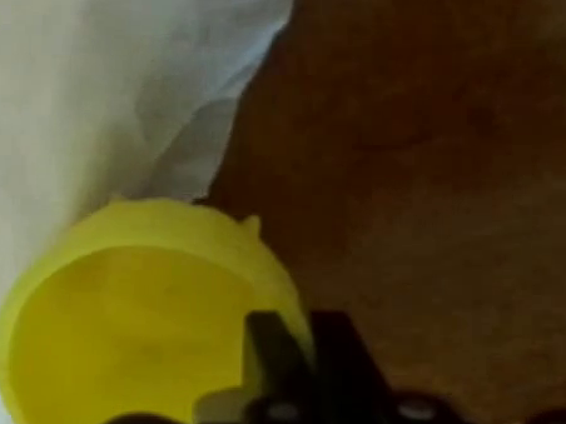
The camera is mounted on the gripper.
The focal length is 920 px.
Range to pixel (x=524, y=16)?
Approx. 0.178m.
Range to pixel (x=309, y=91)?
Approx. 0.186m.
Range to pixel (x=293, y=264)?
Approx. 0.203m.
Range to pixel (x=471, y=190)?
Approx. 0.193m.
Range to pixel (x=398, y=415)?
Approx. 0.130m.
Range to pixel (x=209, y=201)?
Approx. 0.198m.
